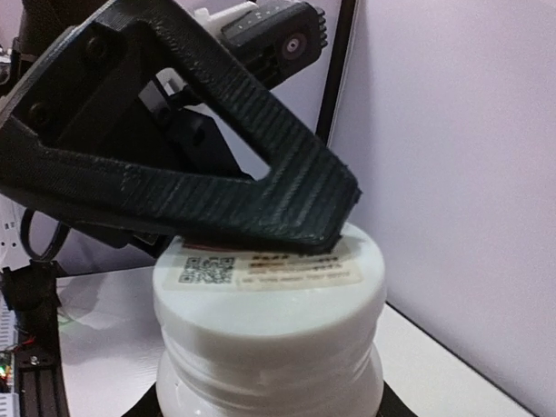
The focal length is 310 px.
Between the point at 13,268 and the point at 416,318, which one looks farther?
the point at 416,318

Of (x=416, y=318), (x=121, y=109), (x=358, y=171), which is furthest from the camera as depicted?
(x=358, y=171)

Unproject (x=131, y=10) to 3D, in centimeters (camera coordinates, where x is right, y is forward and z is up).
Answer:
(-3.4, 5.7, 4.7)

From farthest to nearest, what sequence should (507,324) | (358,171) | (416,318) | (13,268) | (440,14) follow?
(358,171), (416,318), (440,14), (507,324), (13,268)

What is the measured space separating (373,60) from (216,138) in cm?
72.3

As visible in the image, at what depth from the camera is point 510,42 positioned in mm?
424

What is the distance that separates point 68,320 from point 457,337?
0.80 metres

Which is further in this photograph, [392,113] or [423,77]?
[392,113]

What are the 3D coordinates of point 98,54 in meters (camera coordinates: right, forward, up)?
(-0.042, 0.059, 0.037)

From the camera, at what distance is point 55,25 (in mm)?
105

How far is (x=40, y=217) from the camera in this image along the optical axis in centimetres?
54.2

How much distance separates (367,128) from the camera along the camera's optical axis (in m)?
0.75

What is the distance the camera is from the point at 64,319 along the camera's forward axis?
1.505 feet

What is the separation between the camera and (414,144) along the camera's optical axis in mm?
650

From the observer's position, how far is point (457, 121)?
55.6 centimetres

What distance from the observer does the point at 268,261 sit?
0.186ft

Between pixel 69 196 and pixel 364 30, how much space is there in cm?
85.7

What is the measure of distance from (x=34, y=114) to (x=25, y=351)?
53.0 centimetres

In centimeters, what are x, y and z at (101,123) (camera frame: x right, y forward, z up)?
(-4.2, 6.4, 2.0)

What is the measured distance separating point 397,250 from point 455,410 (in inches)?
15.55

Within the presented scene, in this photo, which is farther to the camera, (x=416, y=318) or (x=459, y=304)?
(x=416, y=318)

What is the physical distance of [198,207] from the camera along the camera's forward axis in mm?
52

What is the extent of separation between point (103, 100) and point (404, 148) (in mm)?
705
